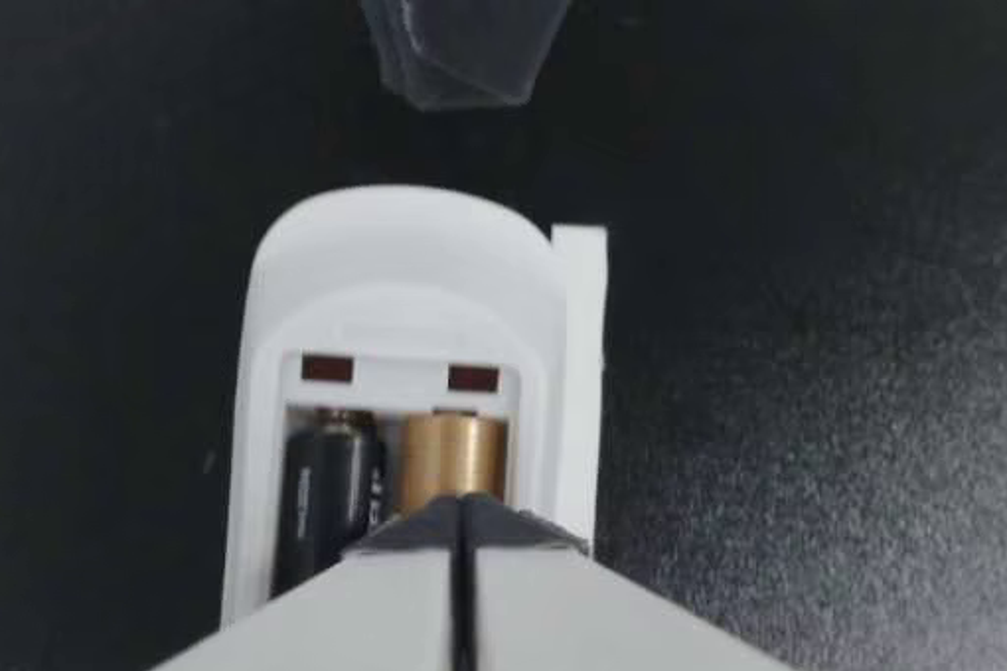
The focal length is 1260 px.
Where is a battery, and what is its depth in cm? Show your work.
Location: (332, 464)
Opposite edges: (280, 499), (382, 510)
Span in pixels = √((382 - 280)² + (510 - 499)²) = 103 px
True span ≈ 1.4 cm
Depth = focal length × true span / span in pixels = 1260 × 1.4 / 103 = 17.1 cm
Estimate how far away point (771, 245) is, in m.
0.200
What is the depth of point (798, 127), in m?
0.202
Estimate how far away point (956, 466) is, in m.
0.197
